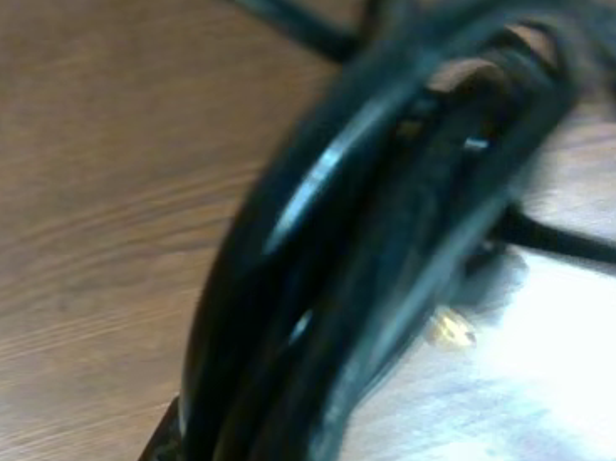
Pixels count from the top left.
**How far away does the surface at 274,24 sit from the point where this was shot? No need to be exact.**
Approximately 26 centimeters

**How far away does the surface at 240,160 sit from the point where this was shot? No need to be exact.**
Approximately 26 centimeters

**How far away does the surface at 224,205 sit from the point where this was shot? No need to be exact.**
Approximately 26 centimeters

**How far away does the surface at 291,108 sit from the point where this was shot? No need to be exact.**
Approximately 27 centimeters

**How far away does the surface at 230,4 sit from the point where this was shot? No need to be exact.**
Approximately 25 centimeters

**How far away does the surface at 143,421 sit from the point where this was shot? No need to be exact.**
Approximately 27 centimeters

